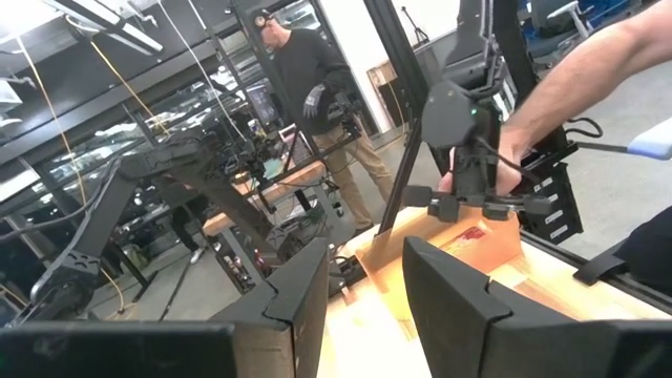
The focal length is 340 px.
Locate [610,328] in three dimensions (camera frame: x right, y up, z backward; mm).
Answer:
(29, -14, -36)

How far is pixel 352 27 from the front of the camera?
4.273 meters

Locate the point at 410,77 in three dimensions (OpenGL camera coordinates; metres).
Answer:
(0.135, 0.216, -0.638)

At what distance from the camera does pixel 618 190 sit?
75.40 inches

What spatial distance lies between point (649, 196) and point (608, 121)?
46.19 inches

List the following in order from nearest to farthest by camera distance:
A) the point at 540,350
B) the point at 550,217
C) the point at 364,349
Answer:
the point at 540,350 < the point at 364,349 < the point at 550,217

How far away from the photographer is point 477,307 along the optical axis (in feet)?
0.206

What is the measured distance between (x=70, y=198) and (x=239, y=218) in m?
4.608

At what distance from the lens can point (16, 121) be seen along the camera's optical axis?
12.312 feet

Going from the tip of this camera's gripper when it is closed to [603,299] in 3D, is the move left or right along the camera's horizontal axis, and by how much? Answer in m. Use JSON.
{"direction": "right", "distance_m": 0.317}

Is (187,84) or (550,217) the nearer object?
(550,217)

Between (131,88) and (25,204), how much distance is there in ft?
6.365

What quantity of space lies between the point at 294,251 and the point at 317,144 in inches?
60.97

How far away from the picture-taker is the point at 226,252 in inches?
98.36

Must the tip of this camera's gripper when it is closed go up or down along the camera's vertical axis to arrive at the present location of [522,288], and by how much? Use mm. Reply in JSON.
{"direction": "down", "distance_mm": 120}

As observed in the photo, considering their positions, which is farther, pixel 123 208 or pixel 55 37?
pixel 55 37

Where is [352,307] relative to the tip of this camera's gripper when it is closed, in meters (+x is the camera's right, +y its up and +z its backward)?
(0.017, -0.199, -0.536)

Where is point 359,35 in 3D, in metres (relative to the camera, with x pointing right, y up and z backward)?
(0.274, 2.000, -4.311)

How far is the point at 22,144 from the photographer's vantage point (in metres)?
3.829

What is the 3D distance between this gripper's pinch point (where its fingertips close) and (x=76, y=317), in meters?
0.478

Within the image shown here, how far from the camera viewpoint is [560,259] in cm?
50.2

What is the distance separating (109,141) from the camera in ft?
12.870

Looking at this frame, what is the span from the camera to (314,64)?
6.915 feet

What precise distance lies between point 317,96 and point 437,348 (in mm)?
2061

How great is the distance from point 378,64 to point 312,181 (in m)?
3.019

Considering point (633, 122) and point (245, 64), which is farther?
point (245, 64)

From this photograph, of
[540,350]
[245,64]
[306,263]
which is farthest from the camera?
[245,64]
